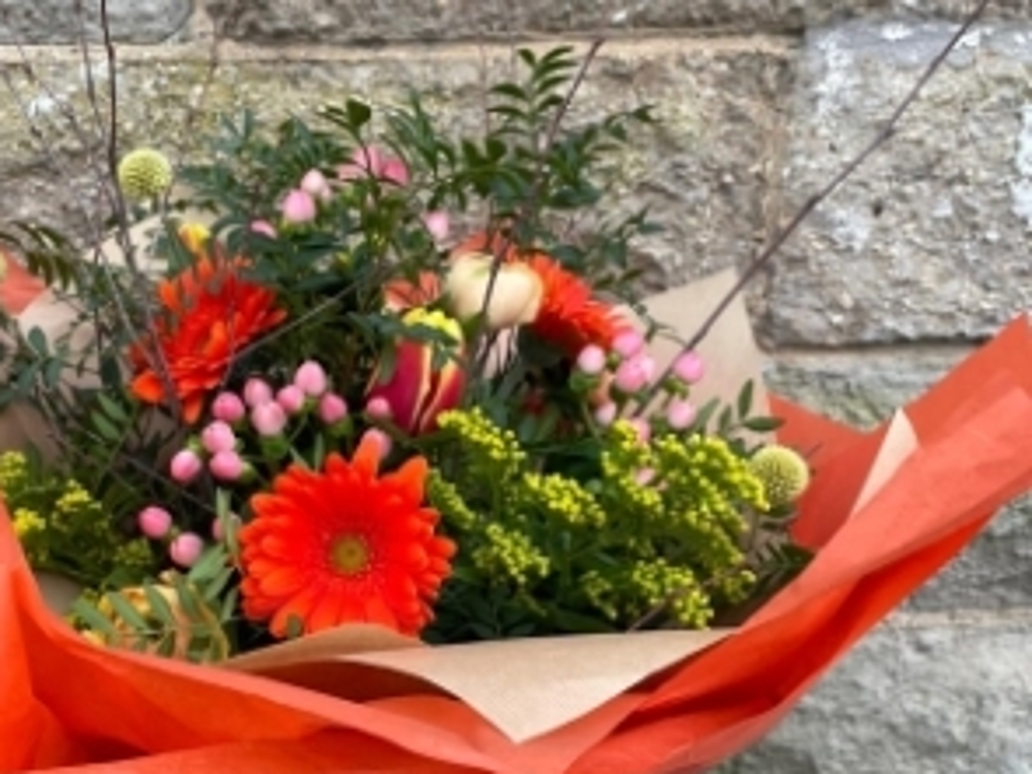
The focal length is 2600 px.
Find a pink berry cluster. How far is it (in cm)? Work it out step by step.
Position in the image: (246, 443)
Edge pixels: (145, 534), (323, 372)
Span in the image = √((323 - 145)² + (534 - 372)²) = 241 px
Real span ≈ 9.6 cm
Distance = focal length · real span / span in the image = 2600 · 9.6 / 241 = 103.6 cm
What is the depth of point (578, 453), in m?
1.05
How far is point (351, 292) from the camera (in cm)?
105.7
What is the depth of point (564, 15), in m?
1.36
